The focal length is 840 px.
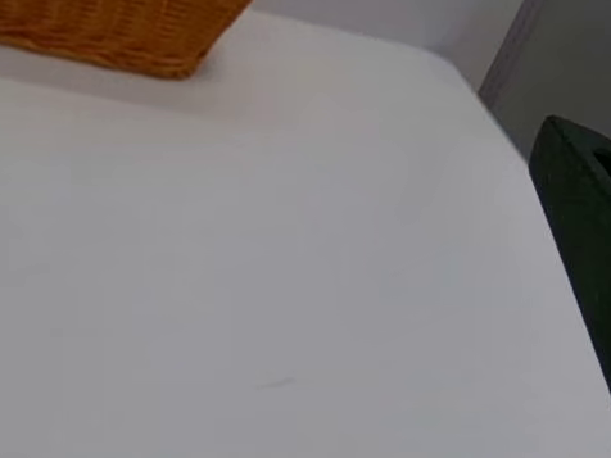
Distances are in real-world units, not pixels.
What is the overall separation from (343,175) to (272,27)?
211 millimetres

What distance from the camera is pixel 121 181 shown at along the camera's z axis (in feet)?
1.288

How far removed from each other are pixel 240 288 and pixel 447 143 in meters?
0.239

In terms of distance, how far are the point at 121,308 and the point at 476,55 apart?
494mm

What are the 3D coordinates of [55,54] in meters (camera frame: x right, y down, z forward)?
(-0.149, -0.105, 0.477)

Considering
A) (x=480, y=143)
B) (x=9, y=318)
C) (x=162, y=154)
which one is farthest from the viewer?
(x=480, y=143)

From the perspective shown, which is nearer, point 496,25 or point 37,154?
point 37,154

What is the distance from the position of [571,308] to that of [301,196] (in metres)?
0.139

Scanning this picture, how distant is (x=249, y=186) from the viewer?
1.403 feet

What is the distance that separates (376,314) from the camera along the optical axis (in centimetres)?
37.6

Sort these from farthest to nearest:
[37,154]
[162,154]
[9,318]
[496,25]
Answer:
[496,25], [162,154], [37,154], [9,318]

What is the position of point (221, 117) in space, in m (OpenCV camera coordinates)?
(-0.049, -0.065, 0.480)

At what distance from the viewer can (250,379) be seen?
317mm

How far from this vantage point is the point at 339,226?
1.398 feet

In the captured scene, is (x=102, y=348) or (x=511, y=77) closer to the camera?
(x=102, y=348)

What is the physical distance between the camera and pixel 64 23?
0.463 meters

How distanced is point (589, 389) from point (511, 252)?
0.309 ft

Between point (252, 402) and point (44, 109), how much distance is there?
20.7cm

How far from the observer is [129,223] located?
1.206ft

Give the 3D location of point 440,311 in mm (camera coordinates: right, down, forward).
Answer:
(58, 36, 395)

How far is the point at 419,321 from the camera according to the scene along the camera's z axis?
1.260ft

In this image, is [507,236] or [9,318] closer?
[9,318]

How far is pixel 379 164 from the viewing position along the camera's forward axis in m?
0.497
